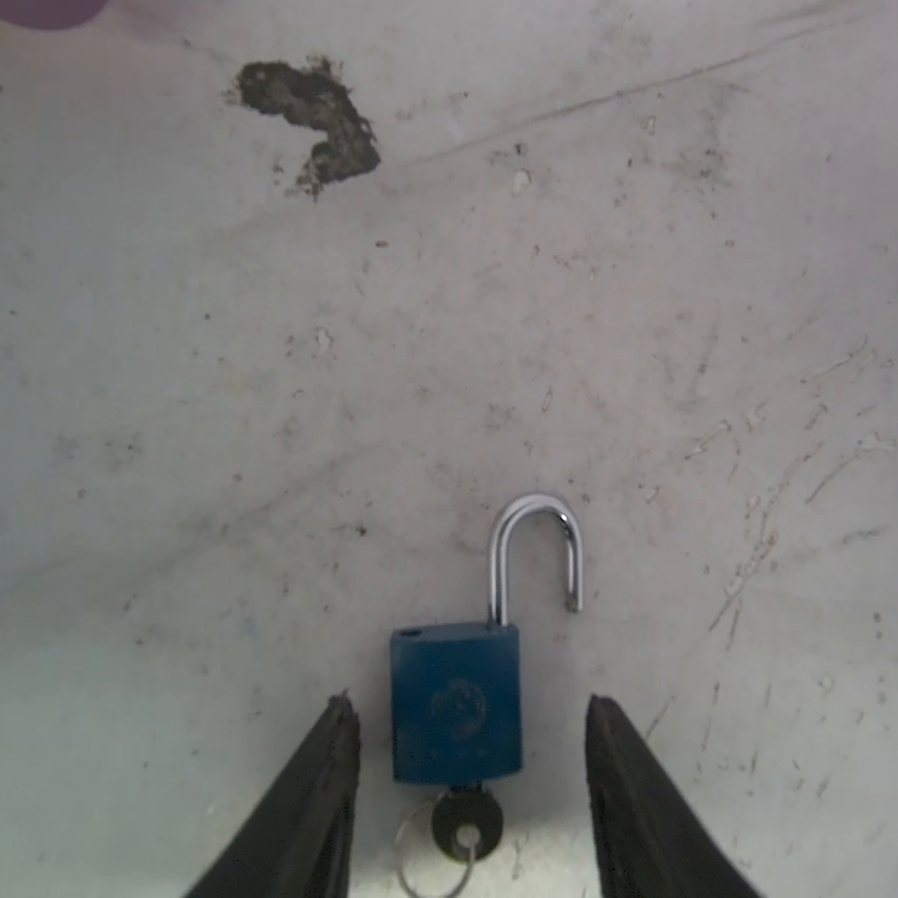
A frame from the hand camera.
Horizontal and vertical move so the jaws point at the small blue padlock near (454, 662)? Answer: left 0.4 centimeters / up 1.2 centimeters
find the forward offset of the small blue padlock near (454, 662) from the fingertips along the tool axis Answer: approximately 0.5 centimeters
